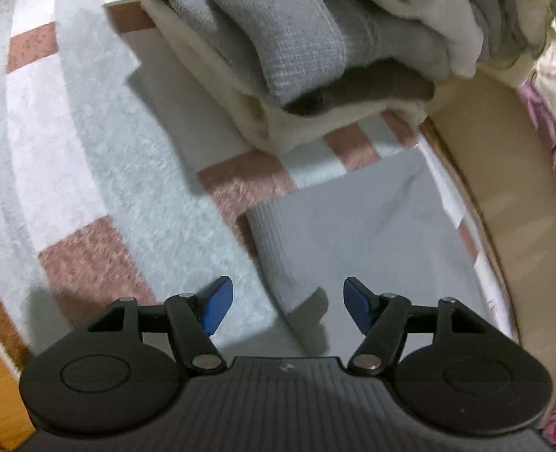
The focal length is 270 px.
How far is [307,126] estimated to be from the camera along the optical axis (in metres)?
0.166

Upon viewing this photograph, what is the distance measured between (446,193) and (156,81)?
0.392 meters

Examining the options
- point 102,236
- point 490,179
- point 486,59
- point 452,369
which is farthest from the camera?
point 490,179

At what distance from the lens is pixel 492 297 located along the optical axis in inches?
13.59

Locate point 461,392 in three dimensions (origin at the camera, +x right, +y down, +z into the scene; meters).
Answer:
(0.041, 0.038, 0.042)

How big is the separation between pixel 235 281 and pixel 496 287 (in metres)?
0.479

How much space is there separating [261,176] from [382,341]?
148mm

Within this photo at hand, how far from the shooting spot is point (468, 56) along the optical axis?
153 mm

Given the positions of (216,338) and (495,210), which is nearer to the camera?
(216,338)

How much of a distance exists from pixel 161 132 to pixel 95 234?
81mm

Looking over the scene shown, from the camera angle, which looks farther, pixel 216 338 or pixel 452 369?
pixel 216 338

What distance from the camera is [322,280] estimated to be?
190 millimetres

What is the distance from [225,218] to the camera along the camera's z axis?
0.557ft

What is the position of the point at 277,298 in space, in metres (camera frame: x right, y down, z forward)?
(-0.001, 0.045, 0.168)

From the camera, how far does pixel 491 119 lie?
0.331 meters

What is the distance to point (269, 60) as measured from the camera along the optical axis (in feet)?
0.307

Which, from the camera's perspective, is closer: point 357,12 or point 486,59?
point 357,12

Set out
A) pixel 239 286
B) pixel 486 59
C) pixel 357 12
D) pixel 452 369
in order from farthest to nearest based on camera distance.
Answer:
pixel 486 59, pixel 239 286, pixel 357 12, pixel 452 369

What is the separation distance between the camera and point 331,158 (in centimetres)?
23.7

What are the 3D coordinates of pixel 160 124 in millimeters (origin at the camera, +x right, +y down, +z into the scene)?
(-82, -69, 167)

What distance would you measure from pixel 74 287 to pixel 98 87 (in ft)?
0.466

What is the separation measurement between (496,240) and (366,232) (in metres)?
0.389

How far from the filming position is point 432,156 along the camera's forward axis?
36.4 centimetres
